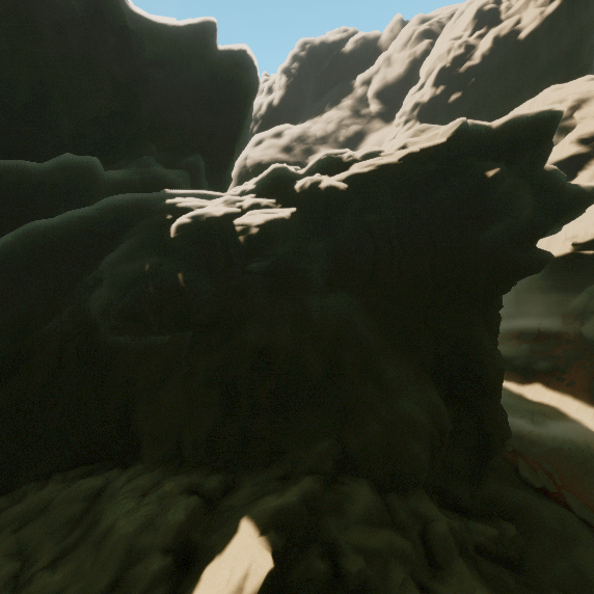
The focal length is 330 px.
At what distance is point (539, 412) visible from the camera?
2295 cm

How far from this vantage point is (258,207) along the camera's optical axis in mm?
13744

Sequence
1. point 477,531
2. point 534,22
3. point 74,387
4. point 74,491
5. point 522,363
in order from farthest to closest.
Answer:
point 534,22 → point 522,363 → point 74,387 → point 477,531 → point 74,491

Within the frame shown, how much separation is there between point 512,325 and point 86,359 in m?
34.3

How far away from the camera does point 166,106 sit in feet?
120

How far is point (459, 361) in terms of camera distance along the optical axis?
13.7 metres

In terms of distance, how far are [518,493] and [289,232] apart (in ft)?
49.1

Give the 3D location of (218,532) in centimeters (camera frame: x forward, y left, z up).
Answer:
(764, 178, -538)

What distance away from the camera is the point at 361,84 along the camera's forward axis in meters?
78.4

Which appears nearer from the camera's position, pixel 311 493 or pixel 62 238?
pixel 311 493

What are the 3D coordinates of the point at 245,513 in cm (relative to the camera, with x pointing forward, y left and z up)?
(764, 116, -496)

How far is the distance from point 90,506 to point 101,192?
19.1 meters

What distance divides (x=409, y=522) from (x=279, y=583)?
3790 mm

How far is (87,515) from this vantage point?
932 cm

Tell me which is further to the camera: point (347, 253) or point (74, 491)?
point (347, 253)

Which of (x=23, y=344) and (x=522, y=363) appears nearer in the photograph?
(x=23, y=344)

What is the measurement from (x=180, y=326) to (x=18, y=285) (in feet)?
23.4

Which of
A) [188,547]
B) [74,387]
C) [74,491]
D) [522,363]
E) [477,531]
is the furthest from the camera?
[522,363]

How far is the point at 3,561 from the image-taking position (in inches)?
340

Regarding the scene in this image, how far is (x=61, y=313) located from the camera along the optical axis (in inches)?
494

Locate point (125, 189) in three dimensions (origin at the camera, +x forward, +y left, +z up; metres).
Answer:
(23.47, 11.80, 7.42)

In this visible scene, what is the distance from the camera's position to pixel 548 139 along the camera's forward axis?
13.6 meters

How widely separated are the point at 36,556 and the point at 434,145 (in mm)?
18954
